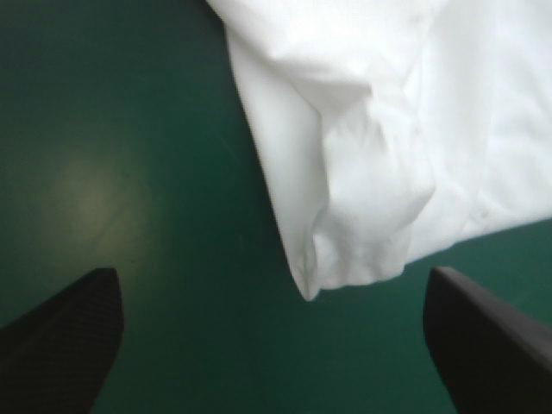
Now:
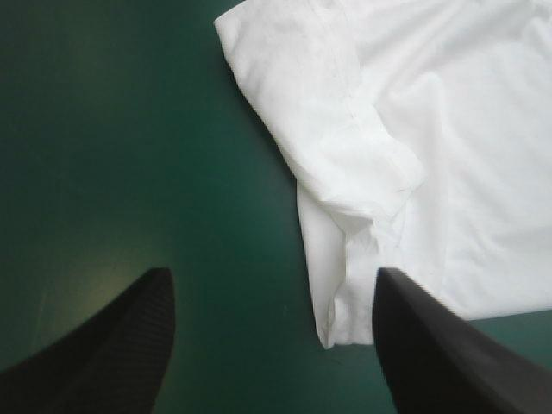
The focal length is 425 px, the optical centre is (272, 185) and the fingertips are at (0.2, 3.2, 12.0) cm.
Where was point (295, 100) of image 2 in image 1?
out of view
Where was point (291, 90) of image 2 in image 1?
out of view
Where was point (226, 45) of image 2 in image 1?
out of view
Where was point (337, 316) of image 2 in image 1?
[320, 260]
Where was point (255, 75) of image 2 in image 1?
out of view
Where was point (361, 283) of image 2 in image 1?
[357, 209]
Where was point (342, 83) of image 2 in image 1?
out of view
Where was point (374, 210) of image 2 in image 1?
[371, 65]
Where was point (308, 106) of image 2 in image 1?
out of view
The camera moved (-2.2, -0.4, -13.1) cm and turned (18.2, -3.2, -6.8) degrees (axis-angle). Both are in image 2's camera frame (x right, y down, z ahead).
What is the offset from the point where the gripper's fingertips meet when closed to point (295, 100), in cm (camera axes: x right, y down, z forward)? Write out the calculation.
Match in image 1: out of view, so can't triangulate
Depth by eye: about 31.4 cm
Right of the camera = (x - centre x) * depth / focal length = (295 - 272) * 31.4 / 425 = 1.7 cm
Down from the camera = (y - centre y) * depth / focal length = (100 - 185) * 31.4 / 425 = -6.3 cm
Offset = (right, down, depth) - fingertips = (1.7, -6.3, 31.4) - (0.2, 3.2, 12.0) = (1.5, -9.5, 19.4) cm
Would the fingertips close on that exact spot? no
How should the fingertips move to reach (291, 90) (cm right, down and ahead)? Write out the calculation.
Match in image 1: out of view, so can't triangulate
Depth by eye: about 31.5 cm
Right of the camera = (x - centre x) * depth / focal length = (291 - 272) * 31.5 / 425 = 1.4 cm
Down from the camera = (y - centre y) * depth / focal length = (90 - 185) * 31.5 / 425 = -7.0 cm
Offset = (right, down, depth) - fingertips = (1.4, -7.0, 31.5) - (0.2, 3.2, 12.0) = (1.2, -10.2, 19.5) cm
Would the fingertips close on that exact spot? no
